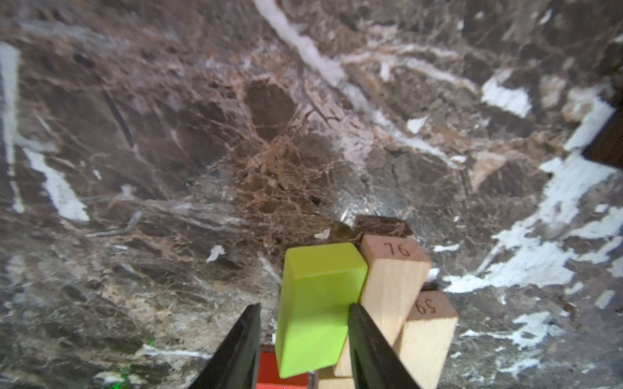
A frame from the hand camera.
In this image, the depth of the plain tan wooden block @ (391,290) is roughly 0.089 m.
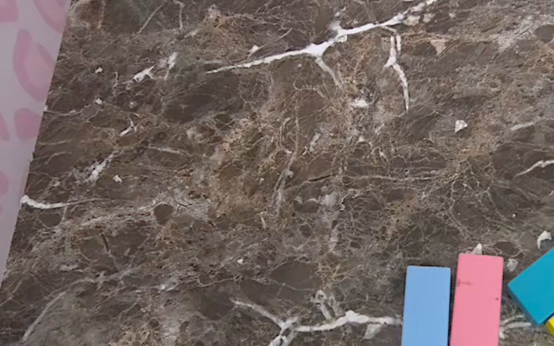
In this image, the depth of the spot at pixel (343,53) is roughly 0.409 m.
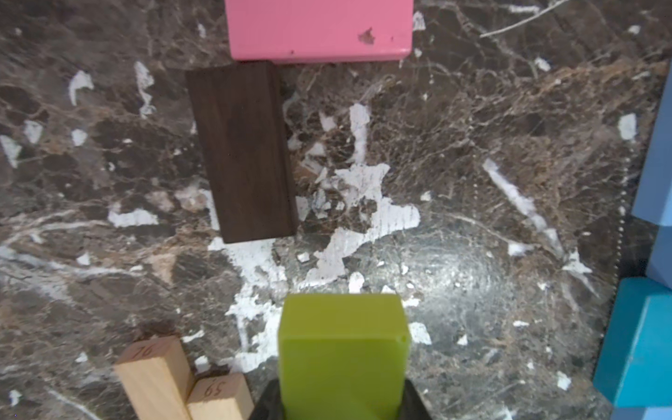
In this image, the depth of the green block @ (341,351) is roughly 0.071 m.
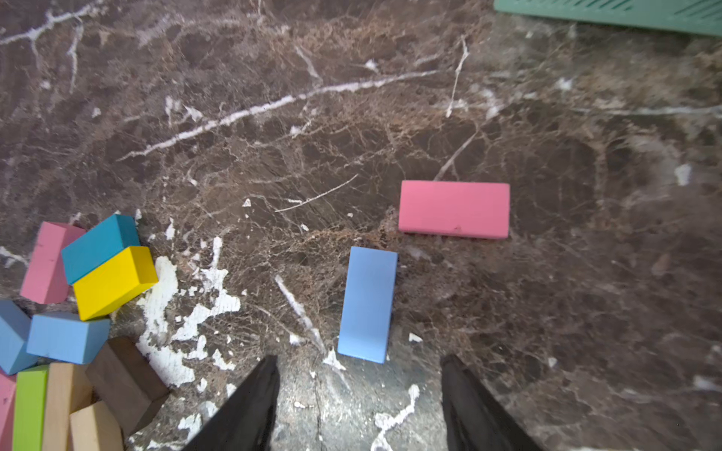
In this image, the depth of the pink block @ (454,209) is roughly 0.147 m.
